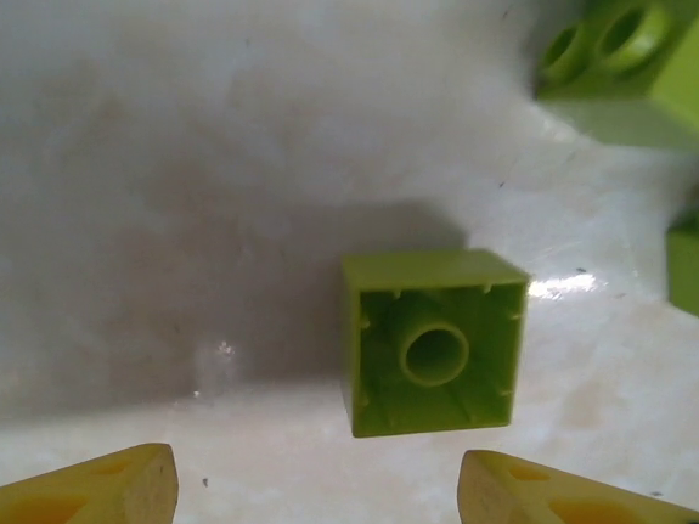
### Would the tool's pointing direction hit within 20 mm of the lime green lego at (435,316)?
No

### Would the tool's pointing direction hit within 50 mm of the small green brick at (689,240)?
No

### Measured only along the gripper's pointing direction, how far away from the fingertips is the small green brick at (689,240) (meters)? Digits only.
0.027

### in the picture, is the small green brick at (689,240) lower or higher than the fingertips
Higher

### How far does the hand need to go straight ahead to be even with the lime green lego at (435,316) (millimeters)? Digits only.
9

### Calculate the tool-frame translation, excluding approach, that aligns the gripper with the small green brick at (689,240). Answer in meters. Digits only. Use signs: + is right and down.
[0.079, -0.038]

